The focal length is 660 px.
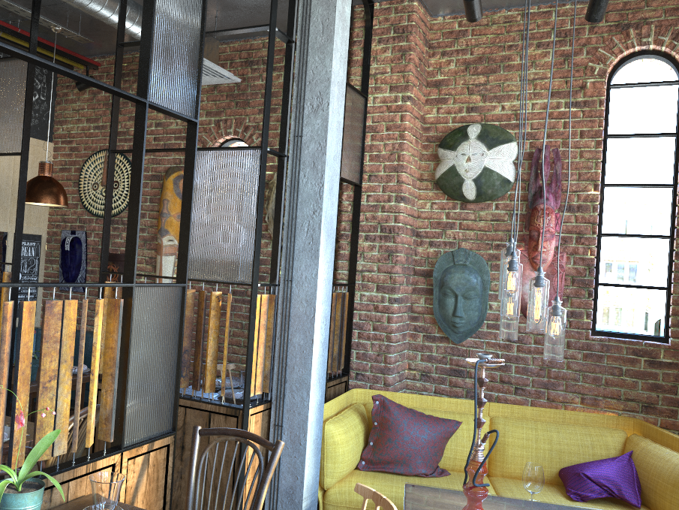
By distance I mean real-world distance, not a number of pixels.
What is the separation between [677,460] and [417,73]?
8.85 ft

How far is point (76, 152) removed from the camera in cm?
589

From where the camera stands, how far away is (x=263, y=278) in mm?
5111

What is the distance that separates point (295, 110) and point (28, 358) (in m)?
1.95

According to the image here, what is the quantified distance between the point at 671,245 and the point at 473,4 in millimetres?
1870

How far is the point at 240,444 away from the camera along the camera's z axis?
3.12 metres

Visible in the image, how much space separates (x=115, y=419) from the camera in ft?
7.57

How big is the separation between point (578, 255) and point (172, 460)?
2869 millimetres

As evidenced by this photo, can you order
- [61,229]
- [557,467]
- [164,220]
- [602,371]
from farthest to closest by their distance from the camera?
1. [61,229]
2. [164,220]
3. [602,371]
4. [557,467]

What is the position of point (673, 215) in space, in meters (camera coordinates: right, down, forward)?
(1.98, -0.24, 4.22)

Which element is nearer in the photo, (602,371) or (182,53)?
(182,53)

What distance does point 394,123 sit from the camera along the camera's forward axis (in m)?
4.41

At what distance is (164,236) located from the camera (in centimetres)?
535

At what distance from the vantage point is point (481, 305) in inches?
175

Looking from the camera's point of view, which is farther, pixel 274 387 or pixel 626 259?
pixel 626 259

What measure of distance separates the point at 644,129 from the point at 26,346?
3.86m

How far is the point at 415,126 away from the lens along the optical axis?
14.8 ft

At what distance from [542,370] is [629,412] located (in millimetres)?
527

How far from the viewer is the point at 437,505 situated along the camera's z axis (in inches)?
119

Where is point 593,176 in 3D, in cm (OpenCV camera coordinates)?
(156, -48, 430)

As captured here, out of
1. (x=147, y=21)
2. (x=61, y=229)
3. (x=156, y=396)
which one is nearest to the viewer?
(x=147, y=21)

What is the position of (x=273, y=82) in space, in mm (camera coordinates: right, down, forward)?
(-522, -1348, 5153)
